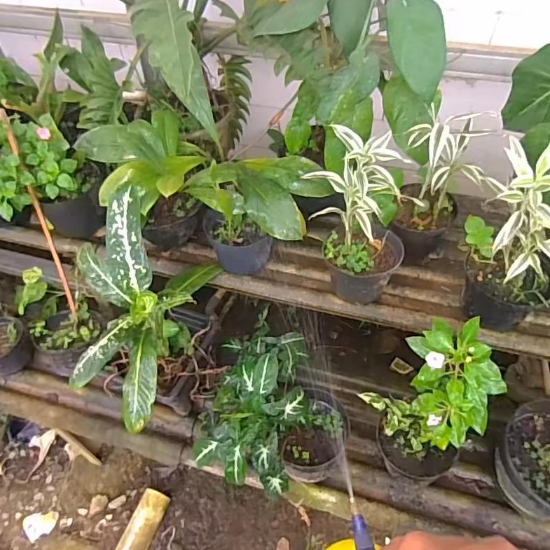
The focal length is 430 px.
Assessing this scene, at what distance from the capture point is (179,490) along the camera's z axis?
152.9cm

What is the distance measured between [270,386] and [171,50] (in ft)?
2.10

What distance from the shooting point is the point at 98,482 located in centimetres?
150.3

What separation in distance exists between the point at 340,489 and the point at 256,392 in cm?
34.2

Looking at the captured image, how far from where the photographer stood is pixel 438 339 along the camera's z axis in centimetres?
80.9

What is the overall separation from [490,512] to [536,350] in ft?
1.30

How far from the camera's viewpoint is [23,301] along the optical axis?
127.9 centimetres

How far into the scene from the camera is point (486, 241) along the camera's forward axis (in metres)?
0.89

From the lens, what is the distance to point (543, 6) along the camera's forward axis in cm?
123.7

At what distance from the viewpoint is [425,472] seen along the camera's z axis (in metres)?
0.93

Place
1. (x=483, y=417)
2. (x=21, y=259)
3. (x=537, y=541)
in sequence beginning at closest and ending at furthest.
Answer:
(x=483, y=417)
(x=537, y=541)
(x=21, y=259)

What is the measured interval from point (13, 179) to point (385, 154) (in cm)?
82.8

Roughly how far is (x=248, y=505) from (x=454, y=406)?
97.6 cm

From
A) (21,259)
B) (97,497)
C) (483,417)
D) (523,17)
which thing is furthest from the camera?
(21,259)

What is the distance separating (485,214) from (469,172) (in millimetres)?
403

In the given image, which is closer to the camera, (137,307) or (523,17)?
(137,307)

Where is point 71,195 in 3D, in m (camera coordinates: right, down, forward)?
(-0.514, -0.204, 1.119)

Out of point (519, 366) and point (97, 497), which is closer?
point (97, 497)

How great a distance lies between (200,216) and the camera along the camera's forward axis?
1103 mm

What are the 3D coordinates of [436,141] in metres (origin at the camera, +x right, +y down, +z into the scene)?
(0.298, -0.247, 0.774)

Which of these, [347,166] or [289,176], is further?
[289,176]

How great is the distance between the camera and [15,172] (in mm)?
992

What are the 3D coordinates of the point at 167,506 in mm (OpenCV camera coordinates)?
(-352, 767, 1467)
